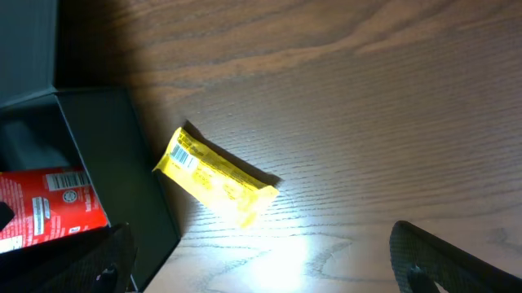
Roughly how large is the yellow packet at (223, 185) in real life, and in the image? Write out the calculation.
Physical size ~ 11.4 cm
Opposite edges: (166, 149), (263, 211)
Size in pixels = sqrt((263 - 166)**2 + (211 - 149)**2) = 115 px
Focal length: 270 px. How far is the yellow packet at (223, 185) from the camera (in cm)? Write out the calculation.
Depth = focal length * physical size / size in pixels = 270 * 11.4 / 115 = 26.8 cm
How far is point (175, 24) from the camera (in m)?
0.243
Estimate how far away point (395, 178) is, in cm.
24.5
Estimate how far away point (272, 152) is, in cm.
25.9
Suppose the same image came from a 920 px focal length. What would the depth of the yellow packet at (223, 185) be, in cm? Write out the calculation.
Depth = focal length * physical size / size in pixels = 920 * 11.4 / 115 = 91.2 cm
